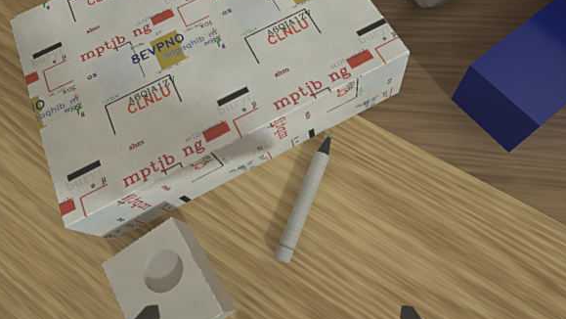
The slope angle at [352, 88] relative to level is 90 deg.
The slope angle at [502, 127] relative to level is 90 deg.
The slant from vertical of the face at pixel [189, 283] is 90 deg.
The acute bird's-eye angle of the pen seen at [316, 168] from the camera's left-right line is 68 deg.
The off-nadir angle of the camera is 21 deg.
